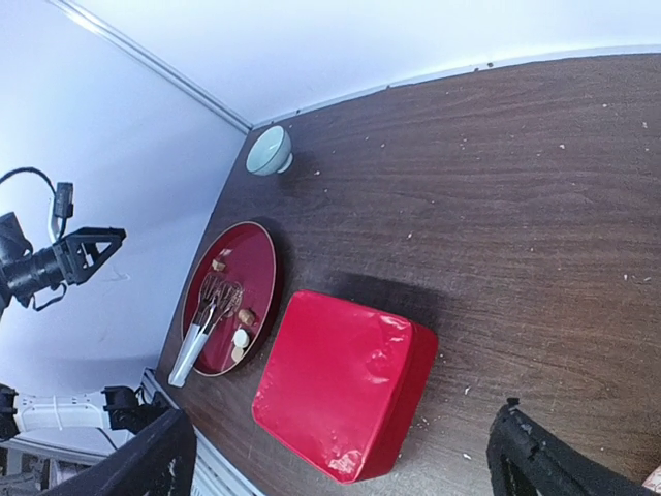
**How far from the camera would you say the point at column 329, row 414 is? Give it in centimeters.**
Maybe 33.6 cm.

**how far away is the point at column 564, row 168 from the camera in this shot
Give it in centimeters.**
That's 33.4 cm.

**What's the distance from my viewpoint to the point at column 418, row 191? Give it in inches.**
Looks like 18.2 in.

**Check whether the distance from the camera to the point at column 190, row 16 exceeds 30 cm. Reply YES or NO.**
YES.

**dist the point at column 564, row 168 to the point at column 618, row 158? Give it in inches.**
About 2.7 in.

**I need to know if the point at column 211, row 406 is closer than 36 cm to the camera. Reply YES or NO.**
NO.

